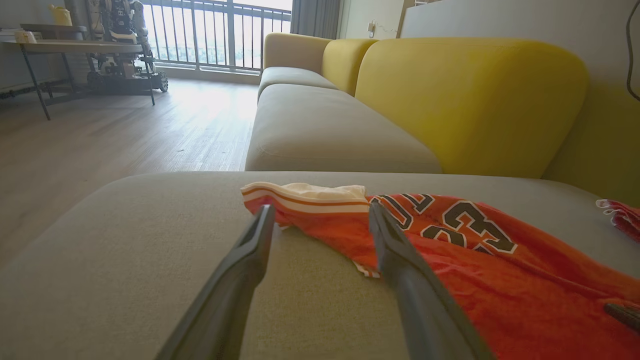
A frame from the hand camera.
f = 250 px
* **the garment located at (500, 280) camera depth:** 224 mm.
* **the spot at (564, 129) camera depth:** 656 mm.
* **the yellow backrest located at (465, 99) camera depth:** 687 mm.
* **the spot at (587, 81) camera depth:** 609 mm.
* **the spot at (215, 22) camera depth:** 3193 mm.
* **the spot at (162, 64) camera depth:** 3230 mm.
